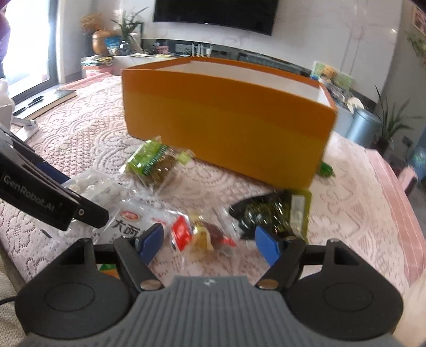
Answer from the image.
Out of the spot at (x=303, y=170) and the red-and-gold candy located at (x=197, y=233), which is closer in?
red-and-gold candy located at (x=197, y=233)
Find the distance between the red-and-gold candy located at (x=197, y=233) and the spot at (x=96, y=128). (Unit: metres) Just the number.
0.293
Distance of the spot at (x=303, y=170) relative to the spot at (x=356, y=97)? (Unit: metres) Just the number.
1.883
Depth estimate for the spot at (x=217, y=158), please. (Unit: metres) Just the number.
0.256
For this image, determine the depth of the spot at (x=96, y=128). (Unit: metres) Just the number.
0.316
